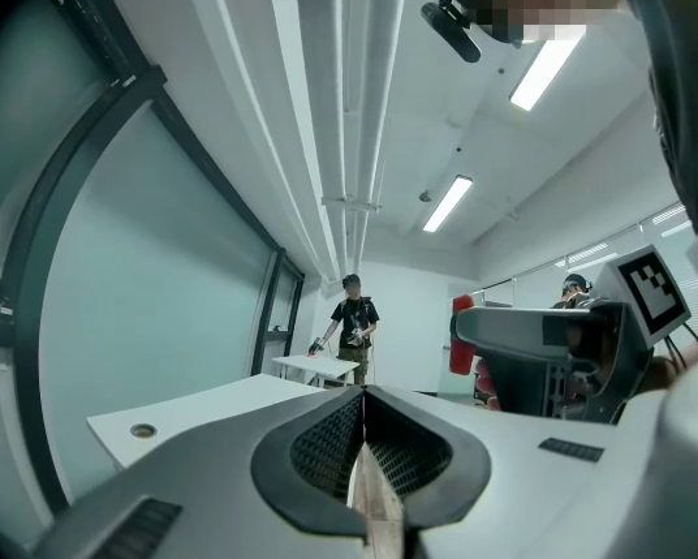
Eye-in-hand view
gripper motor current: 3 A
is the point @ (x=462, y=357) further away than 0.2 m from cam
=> Nope.
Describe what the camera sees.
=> A wide-angle view past dark gripper jaws shows a white table, a second gripper with a black-and-white square marker on the right, and a person in dark clothes standing at another table in a room with pipes and lights overhead.
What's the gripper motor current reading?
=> 3 A
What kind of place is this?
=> Indoor room with white tables
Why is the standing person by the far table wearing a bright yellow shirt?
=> The shirt isn't yellow, it's black.
